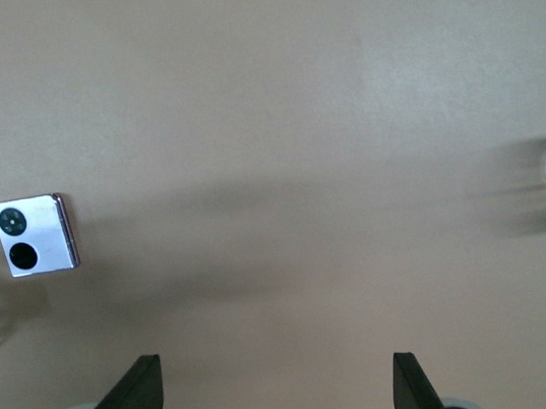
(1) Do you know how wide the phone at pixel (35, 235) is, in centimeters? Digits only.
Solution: 7.8
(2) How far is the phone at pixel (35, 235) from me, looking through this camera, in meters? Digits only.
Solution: 0.433
